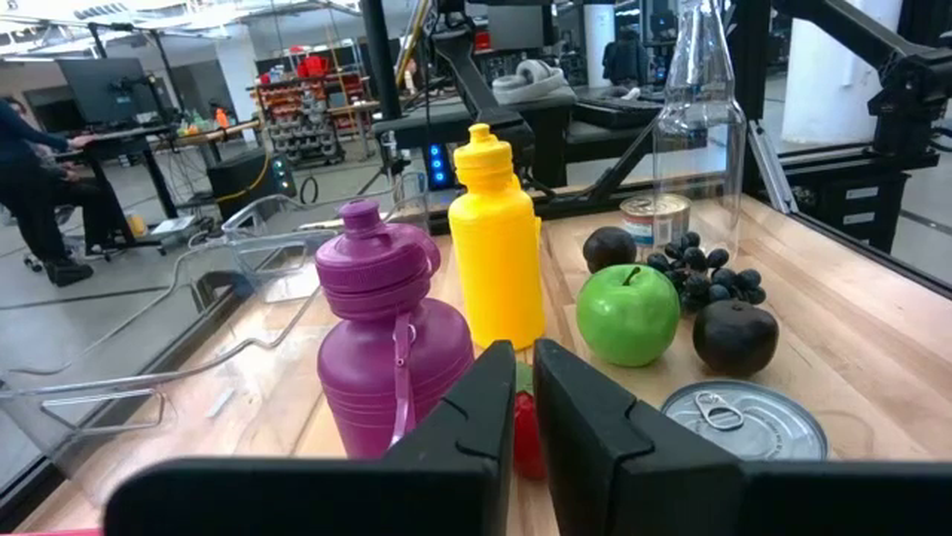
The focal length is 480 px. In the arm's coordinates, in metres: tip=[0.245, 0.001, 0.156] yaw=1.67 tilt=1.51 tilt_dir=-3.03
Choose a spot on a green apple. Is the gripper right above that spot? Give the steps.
Green apple: pixel (629, 307)
Where the gripper would land: below the picture
Gap right in the picture ≈ 0.083 m
Gap up in the picture ≈ 0.227 m
Picture right, in the arm's axes = (cos(yaw), sin(yaw)) = (cos(1.67), sin(1.67)) = (-0.099, 0.995)
Picture up, in the arm's axes = (-sin(yaw), cos(yaw)) = (-0.995, -0.099)
Move = gap right × picture right + gap up × picture up = 0.083 × (-0.099, 0.995) + 0.227 × (-0.995, -0.099) = (-0.234, 0.060) m
New position = tip + move = (0.245, 0.001) + (-0.234, 0.060) = (0.011, 0.061) m
Length of the move = √((-0.234)² + 0.060²) = 0.242 m
Lined up (within 0.02 m)? 0.242 ≥ 0.02, so no
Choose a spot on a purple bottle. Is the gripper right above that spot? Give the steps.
Purple bottle: pixel (394, 355)
Where the gripper would land: below the picture
Gap right in the picture ≈ -0.053 m
Gap up in the picture ≈ 0.074 m
Picture right, in the arm's axes = (cos(yaw), sin(yaw)) = (cos(1.67), sin(1.67)) = (-0.099, 0.995)
Picture up, in the arm's axes = (-sin(yaw), cos(yaw)) = (-0.995, -0.099)
Move = gap right × picture right + gap up × picture up = -0.053 × (-0.099, 0.995) + 0.074 × (-0.995, -0.099) = (-0.068, -0.060) m
New position = tip + move = (0.245, 0.001) + (-0.068, -0.060) = (0.177, -0.059) m
Length of the move = √((-0.068)² + (-0.060)²) = 0.091 m
Lined up (within 0.02 m)? 0.091 ≥ 0.02, so no
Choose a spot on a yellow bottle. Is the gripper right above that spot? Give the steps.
Yellow bottle: pixel (494, 222)
Where the gripper would land: below the picture
Gap right in the picture ≈ -0.009 m
Gap up in the picture ≈ 0.273 m
Picture right, in the arm's axes = (cos(yaw), sin(yaw)) = (cos(1.67), sin(1.67)) = (-0.099, 0.995)
Picture up, in the arm's axes = (-sin(yaw), cos(yaw)) = (-0.995, -0.099)
Move = gap right × picture right + gap up × picture up = -0.009 × (-0.099, 0.995) + 0.273 × (-0.995, -0.099) = (-0.271, -0.036) m
New position = tip + move = (0.245, 0.001) + (-0.271, -0.036) = (-0.026, -0.035) m
Length of the move = √((-0.271)² + (-0.036)²) = 0.273 m
Lined up (within 0.02 m)? 0.273 ≥ 0.02, so no
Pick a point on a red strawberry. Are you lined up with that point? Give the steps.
Red strawberry: pixel (527, 448)
Where the gripper would land: below the picture
Gap right in the picture ≈ -0.006 m
Gap up in the picture ≈ 0.128 m
Picture right, in the arm's axes = (cos(yaw), sin(yaw)) = (cos(1.67), sin(1.67)) = (-0.099, 0.995)
Picture up, in the arm's axes = (-sin(yaw), cos(yaw)) = (-0.995, -0.099)
Move = gap right × picture right + gap up × picture up = -0.006 × (-0.099, 0.995) + 0.128 × (-0.995, -0.099) = (-0.127, -0.019) m
New position = tip + move = (0.245, 0.001) + (-0.127, -0.019) = (0.118, -0.018) m
Length of the move = √((-0.127)² + (-0.019)²) = 0.128 m
Lined up (within 0.02 m)? 0.128 ≥ 0.02, so no
